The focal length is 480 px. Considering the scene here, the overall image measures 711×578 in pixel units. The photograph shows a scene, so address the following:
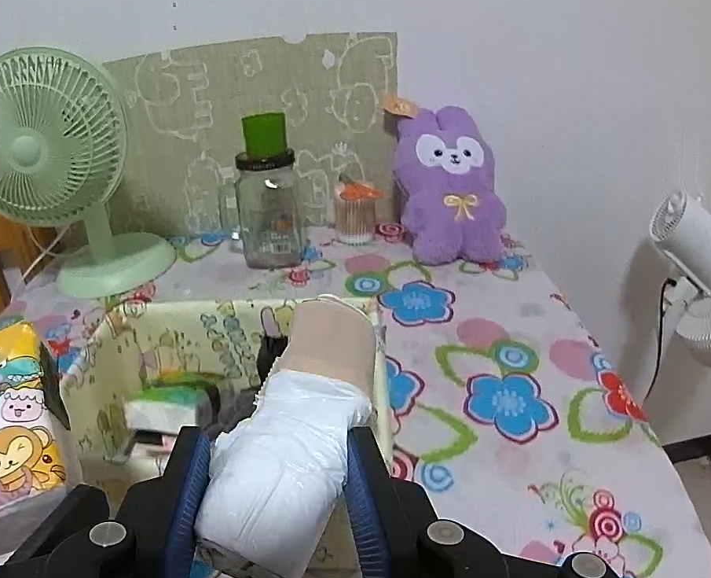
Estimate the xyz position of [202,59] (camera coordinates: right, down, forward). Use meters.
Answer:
(-0.200, -0.324, 0.596)

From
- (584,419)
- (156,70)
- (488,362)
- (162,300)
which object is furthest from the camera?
(156,70)

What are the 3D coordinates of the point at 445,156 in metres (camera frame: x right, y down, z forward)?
(0.118, -0.168, 0.596)

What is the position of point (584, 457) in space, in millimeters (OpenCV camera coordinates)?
(178, 122, 323)

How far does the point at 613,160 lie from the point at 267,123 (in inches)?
22.15

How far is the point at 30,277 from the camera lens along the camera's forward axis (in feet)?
2.180

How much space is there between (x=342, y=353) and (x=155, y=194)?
25.22 inches

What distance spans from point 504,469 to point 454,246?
1.064 feet

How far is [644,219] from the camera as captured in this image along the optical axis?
759 millimetres

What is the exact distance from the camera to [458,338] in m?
0.462

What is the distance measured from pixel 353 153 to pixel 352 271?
0.198m

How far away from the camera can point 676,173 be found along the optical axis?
0.720 m

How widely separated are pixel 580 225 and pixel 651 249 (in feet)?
0.604

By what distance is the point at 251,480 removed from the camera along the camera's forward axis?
0.327 feet

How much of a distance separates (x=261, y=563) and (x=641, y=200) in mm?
867

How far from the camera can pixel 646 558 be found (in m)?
0.240

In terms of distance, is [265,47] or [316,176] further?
[316,176]

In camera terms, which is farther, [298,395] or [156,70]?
[156,70]

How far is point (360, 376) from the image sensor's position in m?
0.135

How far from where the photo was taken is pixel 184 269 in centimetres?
60.5

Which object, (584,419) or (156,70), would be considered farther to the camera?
(156,70)

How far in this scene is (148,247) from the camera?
61.9 centimetres

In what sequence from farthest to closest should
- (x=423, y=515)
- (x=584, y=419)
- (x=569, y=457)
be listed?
(x=584, y=419), (x=569, y=457), (x=423, y=515)
